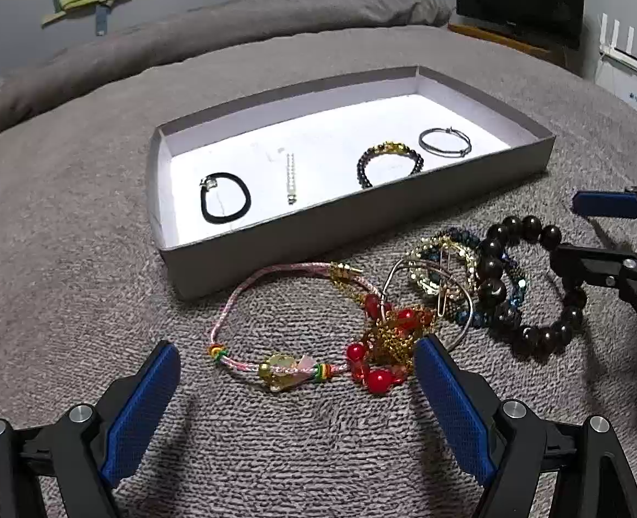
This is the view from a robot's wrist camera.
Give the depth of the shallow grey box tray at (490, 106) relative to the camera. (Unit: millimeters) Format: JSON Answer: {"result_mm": 265}
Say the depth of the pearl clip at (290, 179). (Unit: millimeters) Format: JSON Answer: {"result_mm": 235}
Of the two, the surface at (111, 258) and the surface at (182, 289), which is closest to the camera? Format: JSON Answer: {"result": "surface at (182, 289)"}
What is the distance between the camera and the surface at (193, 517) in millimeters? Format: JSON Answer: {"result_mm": 89}
